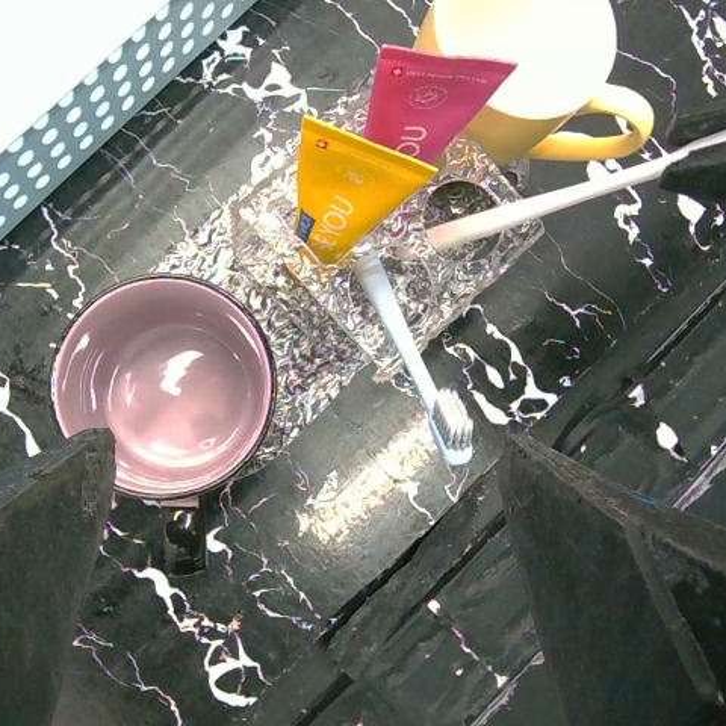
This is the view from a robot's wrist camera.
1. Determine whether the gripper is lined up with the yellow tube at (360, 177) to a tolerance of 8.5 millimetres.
no
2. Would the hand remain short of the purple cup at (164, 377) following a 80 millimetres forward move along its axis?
yes
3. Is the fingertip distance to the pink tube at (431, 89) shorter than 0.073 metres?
no
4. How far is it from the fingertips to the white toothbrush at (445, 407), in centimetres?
The white toothbrush at (445, 407) is 7.5 centimetres away.
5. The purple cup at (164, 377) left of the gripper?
yes
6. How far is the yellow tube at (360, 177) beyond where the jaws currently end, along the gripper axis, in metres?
0.114 metres ahead.
